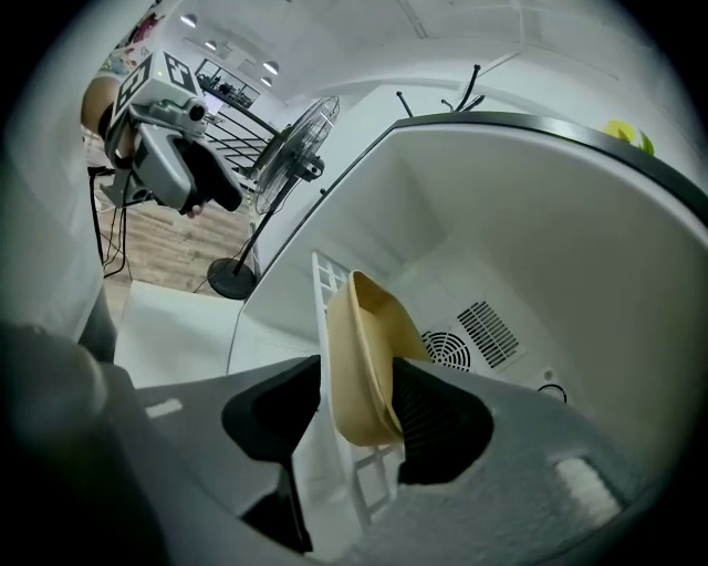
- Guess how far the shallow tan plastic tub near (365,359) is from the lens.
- 9.9 cm.
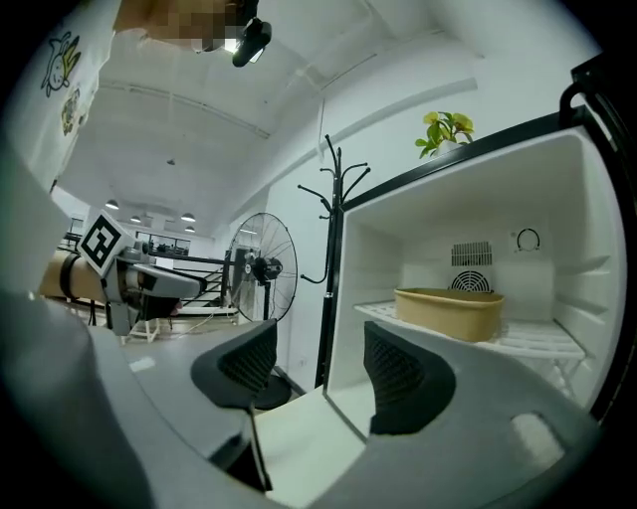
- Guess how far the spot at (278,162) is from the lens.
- 175.6 cm.
